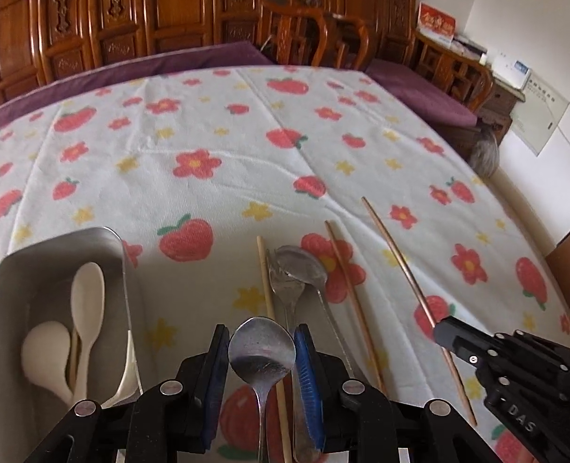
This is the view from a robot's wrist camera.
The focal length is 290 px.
what is distance of the spot at pixel 172,222 to the camera
[cm] Roughly is fine.

25 cm

How much further away from here is the spot at pixel 416,288 than the spot at pixel 225,427 (cm)? Roughly is fine.

9 cm

What's the z-distance of the spot at pixel 432,54 from the camera (cm)? Roughly is fine.

110 cm

Looking at this photo, is the spot at pixel 217,133 or the spot at pixel 251,86 farther from where the picture was taken?

The spot at pixel 251,86

